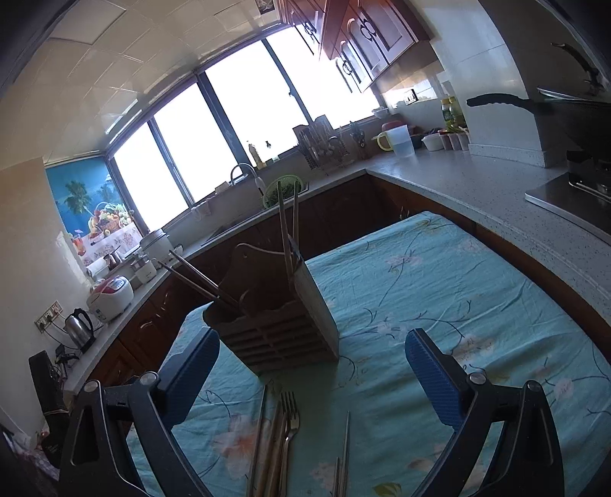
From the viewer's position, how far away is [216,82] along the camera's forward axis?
1516 mm

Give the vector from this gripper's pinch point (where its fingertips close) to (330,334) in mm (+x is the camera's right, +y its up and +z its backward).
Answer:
(25, -61, -177)

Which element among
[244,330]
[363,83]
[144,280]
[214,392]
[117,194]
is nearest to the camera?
[244,330]

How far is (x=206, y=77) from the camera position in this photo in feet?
4.836

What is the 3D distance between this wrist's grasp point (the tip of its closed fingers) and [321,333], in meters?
0.161

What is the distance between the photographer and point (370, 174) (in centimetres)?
117.6

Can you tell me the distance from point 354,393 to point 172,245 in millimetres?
2245

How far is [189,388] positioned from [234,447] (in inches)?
10.07

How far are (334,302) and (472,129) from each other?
76.2 cm

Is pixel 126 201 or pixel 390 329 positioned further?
pixel 126 201

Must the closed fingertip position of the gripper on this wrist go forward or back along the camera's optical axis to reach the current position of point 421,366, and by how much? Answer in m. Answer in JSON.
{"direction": "back", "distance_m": 0.042}

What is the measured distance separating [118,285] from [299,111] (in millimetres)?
1849

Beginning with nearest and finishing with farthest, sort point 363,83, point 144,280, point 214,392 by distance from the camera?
point 214,392 < point 363,83 < point 144,280

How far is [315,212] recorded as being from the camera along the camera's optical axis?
1.322 metres

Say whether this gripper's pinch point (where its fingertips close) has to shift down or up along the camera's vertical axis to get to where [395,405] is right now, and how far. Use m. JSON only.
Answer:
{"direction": "down", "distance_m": 0.117}

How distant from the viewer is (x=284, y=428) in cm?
23.5

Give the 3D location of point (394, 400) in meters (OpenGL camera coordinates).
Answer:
(0.092, -0.151, -0.213)

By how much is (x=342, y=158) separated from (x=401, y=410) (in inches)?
63.28

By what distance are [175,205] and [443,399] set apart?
244.8 centimetres

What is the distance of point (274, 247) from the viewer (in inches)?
55.65

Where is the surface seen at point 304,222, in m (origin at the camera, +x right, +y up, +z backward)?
(-0.032, 0.229, -1.347)

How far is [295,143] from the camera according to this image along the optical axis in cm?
177.4

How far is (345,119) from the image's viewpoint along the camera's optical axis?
1683 mm

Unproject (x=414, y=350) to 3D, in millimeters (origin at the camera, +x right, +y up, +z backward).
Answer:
(48, -41, -96)

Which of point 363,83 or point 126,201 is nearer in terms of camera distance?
point 363,83

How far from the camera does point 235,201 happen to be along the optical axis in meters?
1.808

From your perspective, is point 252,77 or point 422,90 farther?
point 252,77
